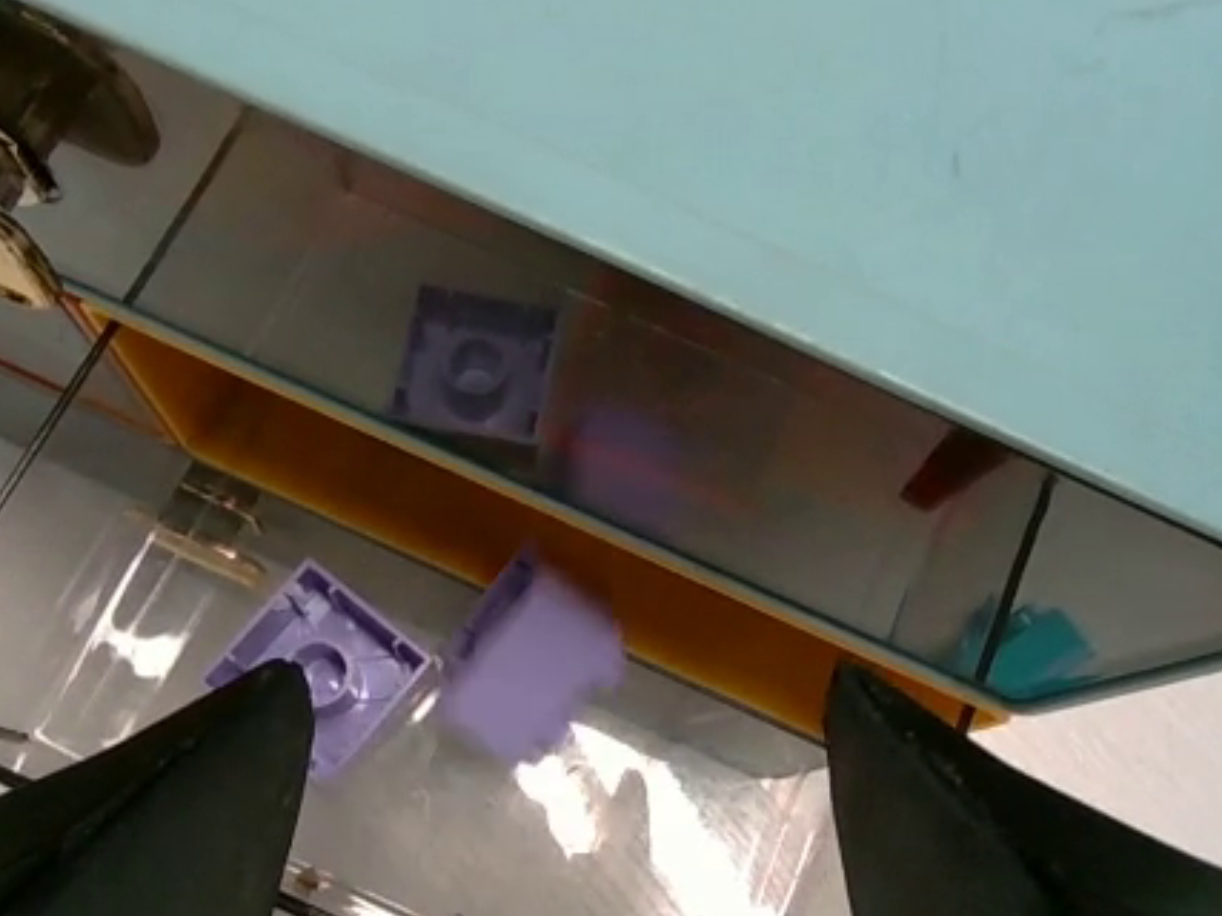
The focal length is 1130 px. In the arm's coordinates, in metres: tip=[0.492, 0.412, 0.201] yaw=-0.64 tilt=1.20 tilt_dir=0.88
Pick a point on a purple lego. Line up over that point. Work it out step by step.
Purple lego: pixel (316, 622)
Where the gripper would land: (507, 815)
Offset right in the picture ≈ -0.043 m
Offset up in the picture ≈ 0.026 m
Picture right, in the arm's axes = (cos(yaw), sin(yaw)) = (cos(-0.64), sin(-0.64)) = (0.802, -0.597)
Picture up, in the arm's axes = (-sin(yaw), cos(yaw)) = (0.597, 0.802)
Move = offset right × picture right + offset up × picture up = -0.043 × (0.802, -0.597) + 0.026 × (0.597, 0.802) = (-0.019, 0.047) m
Goal = tip + move = (0.492, 0.412) + (-0.019, 0.047) = (0.473, 0.459) m
Distance to move = √((-0.019)² + 0.047²) = 0.051 m
Lined up to begin with (within 0.02 m)? 0.051 ≥ 0.02, so no
